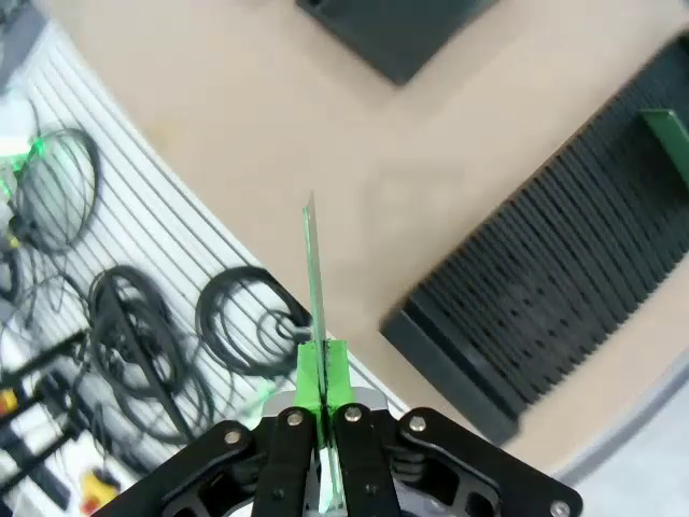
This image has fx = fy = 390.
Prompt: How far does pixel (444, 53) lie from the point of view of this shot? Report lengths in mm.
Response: approximately 323 millimetres

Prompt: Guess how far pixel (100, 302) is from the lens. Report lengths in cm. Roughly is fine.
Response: approximately 57 centimetres

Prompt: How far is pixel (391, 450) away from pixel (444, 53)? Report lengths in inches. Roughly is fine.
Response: approximately 14 inches

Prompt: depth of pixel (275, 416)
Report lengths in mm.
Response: approximately 108 millimetres

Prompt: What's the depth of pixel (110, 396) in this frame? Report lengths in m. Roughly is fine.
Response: approximately 0.63 metres

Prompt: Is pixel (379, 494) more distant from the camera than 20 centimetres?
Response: no

